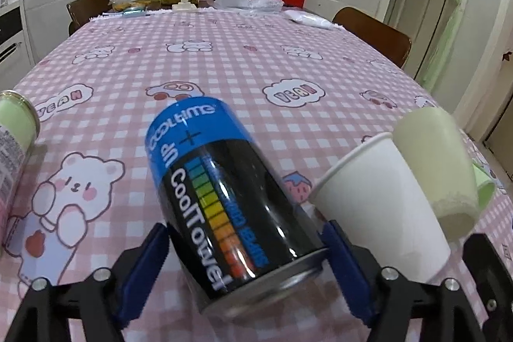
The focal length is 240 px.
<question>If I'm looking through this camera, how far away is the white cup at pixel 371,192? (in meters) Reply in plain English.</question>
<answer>The white cup at pixel 371,192 sits 0.115 meters from the camera.</answer>
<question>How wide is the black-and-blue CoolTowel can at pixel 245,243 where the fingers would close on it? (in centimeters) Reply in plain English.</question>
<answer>The true width of the black-and-blue CoolTowel can at pixel 245,243 is 5.5 centimeters.</answer>
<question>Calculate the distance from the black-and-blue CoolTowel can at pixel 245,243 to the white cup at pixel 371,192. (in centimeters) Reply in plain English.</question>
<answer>The actual distance between the black-and-blue CoolTowel can at pixel 245,243 and the white cup at pixel 371,192 is close to 7.5 centimeters.</answer>
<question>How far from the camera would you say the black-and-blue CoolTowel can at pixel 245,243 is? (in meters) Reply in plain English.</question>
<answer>The camera sees the black-and-blue CoolTowel can at pixel 245,243 at a depth of 0.084 meters.</answer>
